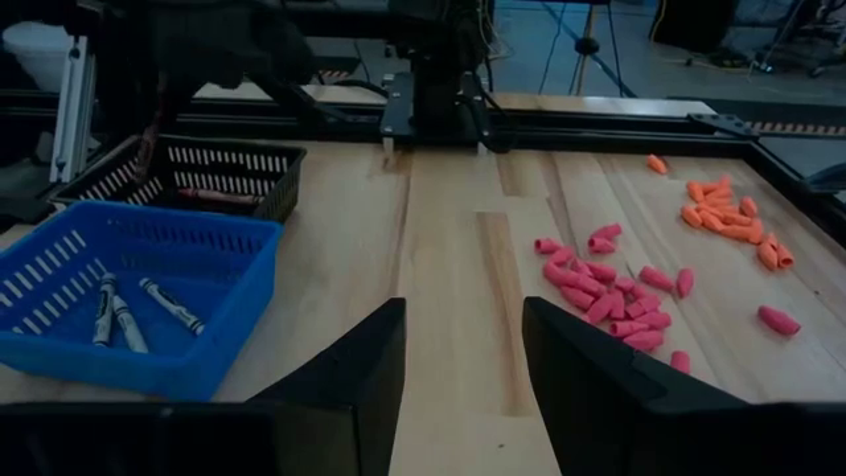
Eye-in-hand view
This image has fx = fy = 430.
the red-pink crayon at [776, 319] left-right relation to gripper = Right.
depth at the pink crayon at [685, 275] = 330 mm.
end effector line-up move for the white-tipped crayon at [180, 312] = Left 174 mm, down 89 mm.
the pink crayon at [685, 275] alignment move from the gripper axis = Right 188 mm, down 87 mm.
